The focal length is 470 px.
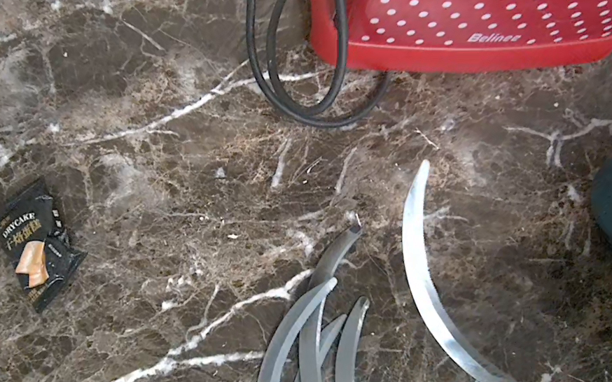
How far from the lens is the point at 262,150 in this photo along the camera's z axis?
1.287 feet

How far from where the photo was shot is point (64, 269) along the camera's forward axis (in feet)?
1.069

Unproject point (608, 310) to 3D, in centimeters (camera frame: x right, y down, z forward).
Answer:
(24.7, 9.2, 40.6)

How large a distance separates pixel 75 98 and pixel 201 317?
0.197 metres

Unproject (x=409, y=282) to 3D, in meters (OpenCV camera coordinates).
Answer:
(0.081, 0.068, 0.384)

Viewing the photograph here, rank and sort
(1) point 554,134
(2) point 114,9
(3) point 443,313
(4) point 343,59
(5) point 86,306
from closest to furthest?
(4) point 343,59 → (5) point 86,306 → (3) point 443,313 → (2) point 114,9 → (1) point 554,134

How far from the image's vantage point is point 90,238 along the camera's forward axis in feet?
1.160

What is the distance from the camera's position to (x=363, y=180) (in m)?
0.399

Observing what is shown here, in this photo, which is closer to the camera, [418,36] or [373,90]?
[418,36]

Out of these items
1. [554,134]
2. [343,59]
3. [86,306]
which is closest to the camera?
[343,59]

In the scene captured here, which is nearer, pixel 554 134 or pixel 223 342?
pixel 223 342

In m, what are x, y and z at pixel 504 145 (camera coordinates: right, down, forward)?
(0.173, -0.037, 0.427)

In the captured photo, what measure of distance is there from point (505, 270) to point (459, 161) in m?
0.092

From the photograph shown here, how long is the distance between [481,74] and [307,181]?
190 mm

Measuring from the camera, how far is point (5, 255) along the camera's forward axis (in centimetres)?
34.1

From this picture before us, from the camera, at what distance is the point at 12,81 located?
372 mm

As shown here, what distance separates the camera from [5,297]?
33.4cm

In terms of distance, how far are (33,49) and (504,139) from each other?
412mm

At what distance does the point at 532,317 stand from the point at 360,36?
25.4cm

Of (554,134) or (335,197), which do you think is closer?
(335,197)

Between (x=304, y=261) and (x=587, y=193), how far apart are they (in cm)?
25.7

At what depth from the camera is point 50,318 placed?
33.6cm

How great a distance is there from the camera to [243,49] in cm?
41.1
